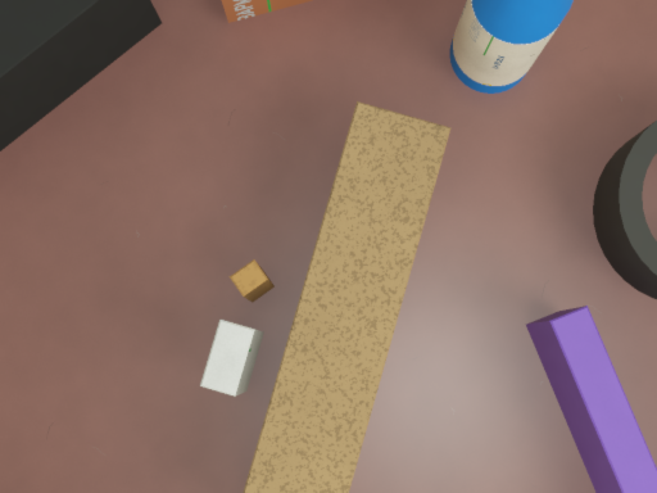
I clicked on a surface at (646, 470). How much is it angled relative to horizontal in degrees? 0
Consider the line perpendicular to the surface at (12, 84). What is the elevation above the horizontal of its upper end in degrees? 0
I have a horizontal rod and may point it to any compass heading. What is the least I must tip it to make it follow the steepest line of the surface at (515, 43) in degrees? 90
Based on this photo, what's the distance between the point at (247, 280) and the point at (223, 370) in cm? 4.4
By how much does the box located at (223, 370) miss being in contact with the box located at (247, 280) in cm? 1.3
